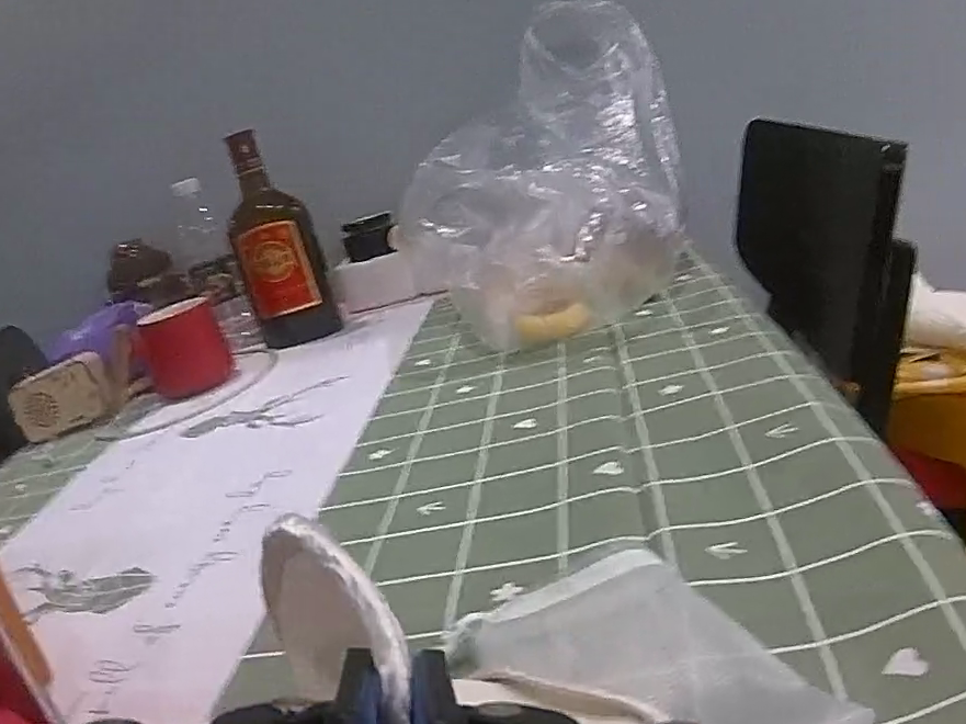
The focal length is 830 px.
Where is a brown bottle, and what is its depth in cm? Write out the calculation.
Location: (279, 257)
Endpoints: (234, 250), (312, 224)
Apparent size = sqrt((312 - 234)^2 + (250 - 224)^2) = 82 px
True size: about 9.1 cm
Depth = focal length * true size / apparent size = 830 * 9.1 / 82 = 92.1 cm
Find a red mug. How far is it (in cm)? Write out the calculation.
Location: (188, 350)
Endpoints: (147, 363), (223, 334)
Apparent size = sqrt((223 - 147)^2 + (363 - 334)^2) = 81 px
True size: about 8.4 cm
Depth = focal length * true size / apparent size = 830 * 8.4 / 81 = 86.1 cm
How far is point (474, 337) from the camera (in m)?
0.73
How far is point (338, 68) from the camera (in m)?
0.93
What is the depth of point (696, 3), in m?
0.83
